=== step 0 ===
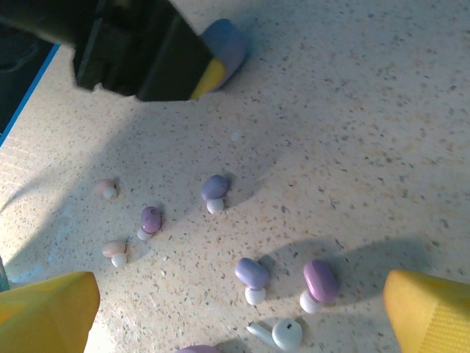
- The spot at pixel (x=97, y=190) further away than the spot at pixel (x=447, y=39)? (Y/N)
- Y
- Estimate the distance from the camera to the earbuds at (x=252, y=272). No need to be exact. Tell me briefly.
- The earbuds at (x=252, y=272) sit about 17 cm away.
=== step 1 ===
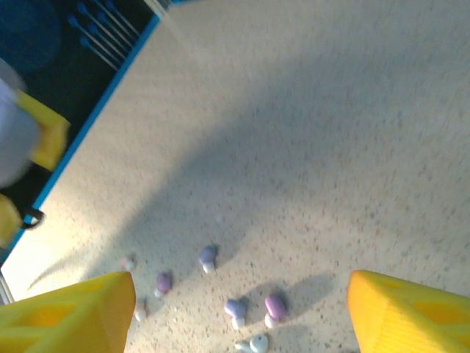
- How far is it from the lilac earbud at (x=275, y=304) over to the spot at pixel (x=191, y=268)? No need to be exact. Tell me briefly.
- They're about 12 cm apart.
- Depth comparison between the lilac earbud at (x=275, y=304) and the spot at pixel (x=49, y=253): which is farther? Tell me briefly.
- The spot at pixel (x=49, y=253) is more distant.
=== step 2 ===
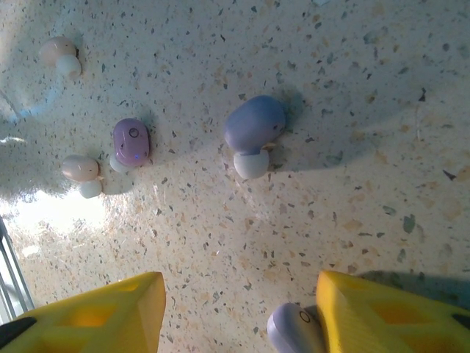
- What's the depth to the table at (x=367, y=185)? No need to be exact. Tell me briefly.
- The camera is 8 cm from the table at (x=367, y=185).
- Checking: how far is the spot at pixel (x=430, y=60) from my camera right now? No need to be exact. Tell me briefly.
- 7 cm from the camera.
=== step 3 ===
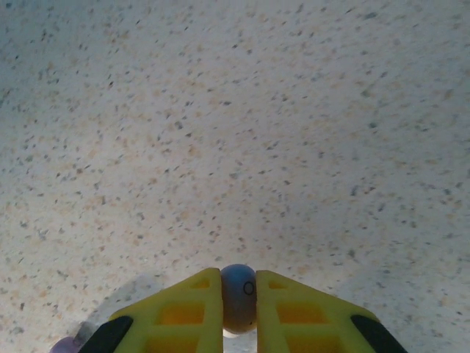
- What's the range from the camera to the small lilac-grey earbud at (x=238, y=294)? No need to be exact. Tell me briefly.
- That's 9 cm.
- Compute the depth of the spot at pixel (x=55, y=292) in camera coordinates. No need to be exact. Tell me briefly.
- 15 cm, roughly.
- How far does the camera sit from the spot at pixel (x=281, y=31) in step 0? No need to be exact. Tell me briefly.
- About 23 cm.
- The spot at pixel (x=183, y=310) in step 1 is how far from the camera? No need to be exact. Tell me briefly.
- That's 31 cm.
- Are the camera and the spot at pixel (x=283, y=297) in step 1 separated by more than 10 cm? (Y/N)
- Y
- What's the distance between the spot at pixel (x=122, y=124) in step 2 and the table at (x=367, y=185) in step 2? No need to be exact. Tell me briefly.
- 10 cm or so.
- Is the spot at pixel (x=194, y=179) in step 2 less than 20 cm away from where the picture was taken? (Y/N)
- Y
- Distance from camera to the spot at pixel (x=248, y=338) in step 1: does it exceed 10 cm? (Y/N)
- Y
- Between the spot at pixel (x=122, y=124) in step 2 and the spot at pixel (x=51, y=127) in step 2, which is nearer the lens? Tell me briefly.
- The spot at pixel (x=122, y=124) in step 2, I think.
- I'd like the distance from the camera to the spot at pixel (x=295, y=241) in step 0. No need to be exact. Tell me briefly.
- 17 cm or so.
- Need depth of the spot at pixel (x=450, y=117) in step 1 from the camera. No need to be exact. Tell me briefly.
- Around 25 cm.
